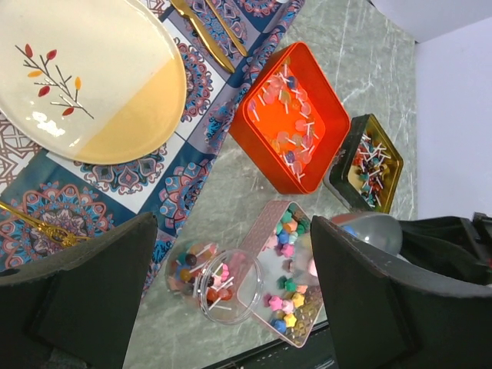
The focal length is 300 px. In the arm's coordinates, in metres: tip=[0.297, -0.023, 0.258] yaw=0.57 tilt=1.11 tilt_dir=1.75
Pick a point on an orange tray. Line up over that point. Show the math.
Orange tray: pixel (254, 134)
Spot straight below the gripper: (108, 216)
Error right in the image ~ 0.174 m
Error up in the image ~ 0.115 m
Image right, in the arm's axes = (cos(yaw), sin(yaw)) = (cos(0.57), sin(0.57)) = (0.842, 0.540)
Image up, in the arm's axes = (-sin(yaw), cos(yaw)) = (-0.540, 0.842)
Move = error right * image right + error up * image up = 0.174 * (0.842, 0.540) + 0.115 * (-0.540, 0.842) = (0.084, 0.191) m
New position = tip + move = (0.297, -0.023) + (0.084, 0.191) = (0.381, 0.168) m
Length of the move = sqrt(0.084**2 + 0.191**2) = 0.209 m
Lined up already (within 0.02 m)? 0.209 >= 0.02, so no
